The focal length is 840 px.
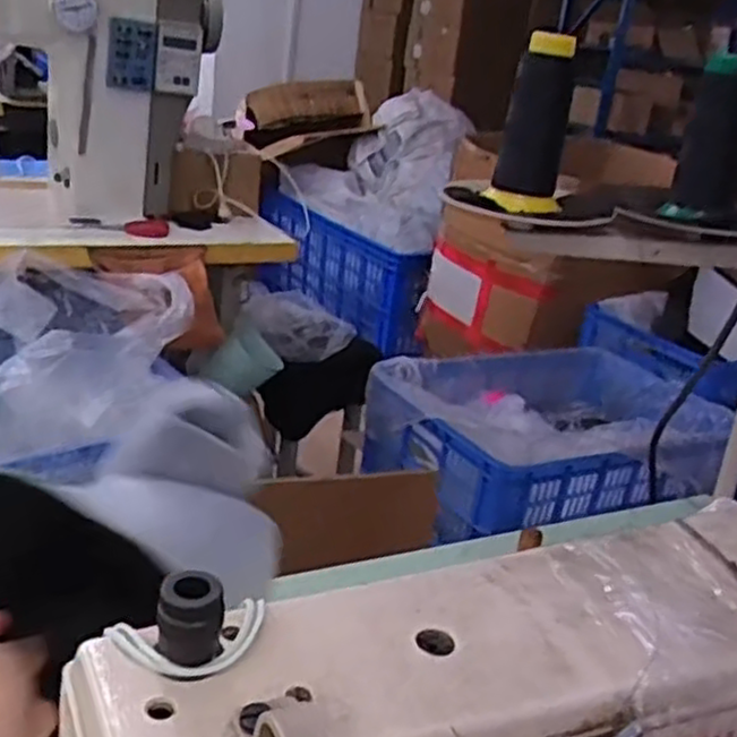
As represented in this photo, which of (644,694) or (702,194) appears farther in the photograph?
(702,194)

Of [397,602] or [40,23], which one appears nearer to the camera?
[397,602]

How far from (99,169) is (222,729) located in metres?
1.317

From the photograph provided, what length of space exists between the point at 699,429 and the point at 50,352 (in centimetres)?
97.8

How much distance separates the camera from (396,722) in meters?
0.211

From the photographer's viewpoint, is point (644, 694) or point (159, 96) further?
point (159, 96)

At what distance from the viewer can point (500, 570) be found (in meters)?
0.280

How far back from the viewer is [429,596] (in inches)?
10.21

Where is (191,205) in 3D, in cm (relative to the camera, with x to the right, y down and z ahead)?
(-32.1, -29.6, 153.0)

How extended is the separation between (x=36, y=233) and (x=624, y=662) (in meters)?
1.318

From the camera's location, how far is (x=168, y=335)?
1.200 m

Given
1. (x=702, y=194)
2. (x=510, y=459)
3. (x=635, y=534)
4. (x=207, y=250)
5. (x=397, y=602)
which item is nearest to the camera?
(x=397, y=602)

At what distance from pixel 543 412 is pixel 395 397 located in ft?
1.147

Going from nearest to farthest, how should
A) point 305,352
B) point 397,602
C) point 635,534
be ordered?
point 397,602 → point 635,534 → point 305,352

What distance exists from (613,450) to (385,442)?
37.7cm

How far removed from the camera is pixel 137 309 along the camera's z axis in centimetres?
129.5

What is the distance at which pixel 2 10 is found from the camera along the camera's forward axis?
124.1cm

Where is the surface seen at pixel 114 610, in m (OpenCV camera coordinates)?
(-0.125, 0.120, 0.417)

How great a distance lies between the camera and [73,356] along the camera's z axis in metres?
1.091

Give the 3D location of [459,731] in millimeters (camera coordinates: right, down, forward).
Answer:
(23, 92, 215)

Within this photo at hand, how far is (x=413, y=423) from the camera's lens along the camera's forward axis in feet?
4.366

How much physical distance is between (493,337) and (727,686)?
1.824 meters

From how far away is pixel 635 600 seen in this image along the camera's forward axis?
270mm
